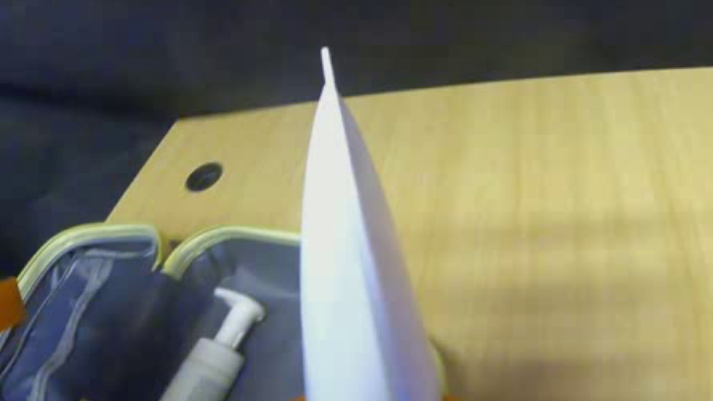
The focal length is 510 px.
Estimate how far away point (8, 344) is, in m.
0.431
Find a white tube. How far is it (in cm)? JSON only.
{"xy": [369, 366], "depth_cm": 9.6}
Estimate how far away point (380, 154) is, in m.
0.565
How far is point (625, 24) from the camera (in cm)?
43.7
